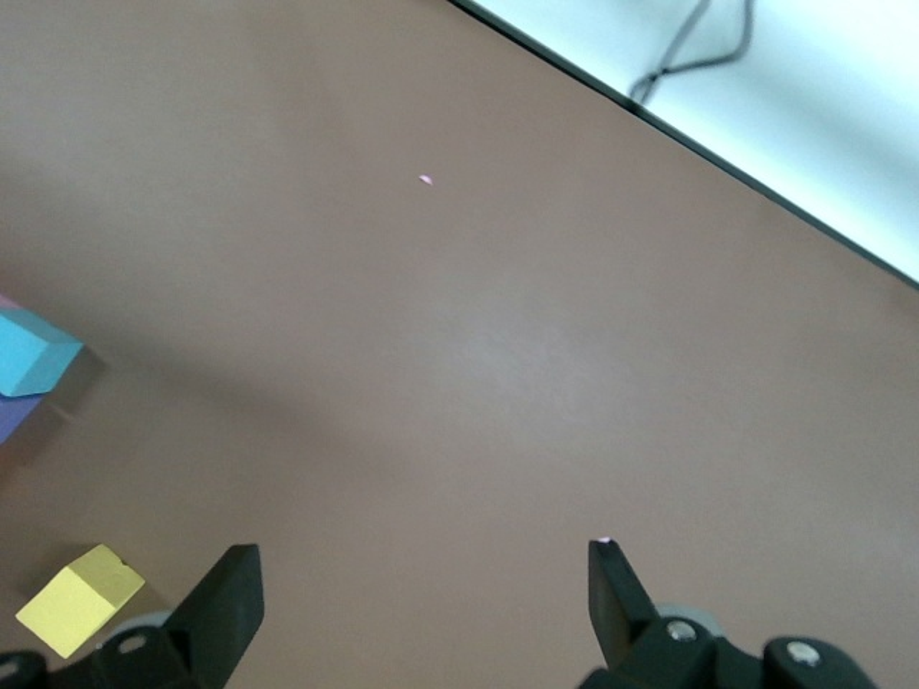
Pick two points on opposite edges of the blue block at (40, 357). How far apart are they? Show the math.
Physical size ~ 7.2 cm
Edge pixels: (40, 317), (40, 392)
Size in the image = 392 - 317 = 75 px
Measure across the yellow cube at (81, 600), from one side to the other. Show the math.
Physical size ~ 6.0 cm
Edge pixels: (56, 575), (104, 622)
Size in the image = sqrt((104 - 56)**2 + (622 - 575)**2) = 67 px
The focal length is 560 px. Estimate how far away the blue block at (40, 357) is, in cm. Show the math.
Depth = focal length * physical size / size in the image = 560 * 7.2 / 75 = 53.8 cm
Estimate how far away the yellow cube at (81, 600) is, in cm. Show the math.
Depth = focal length * physical size / size in the image = 560 * 6.0 / 67 = 50.1 cm
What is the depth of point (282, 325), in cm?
57.4
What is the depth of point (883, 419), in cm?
65.3
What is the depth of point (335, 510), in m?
0.578
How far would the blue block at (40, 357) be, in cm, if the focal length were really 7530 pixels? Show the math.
Depth = focal length * physical size / size in the image = 7530 * 7.2 / 75 = 722.9 cm
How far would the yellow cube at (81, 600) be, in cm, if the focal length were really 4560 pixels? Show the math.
Depth = focal length * physical size / size in the image = 4560 * 6.0 / 67 = 408.4 cm
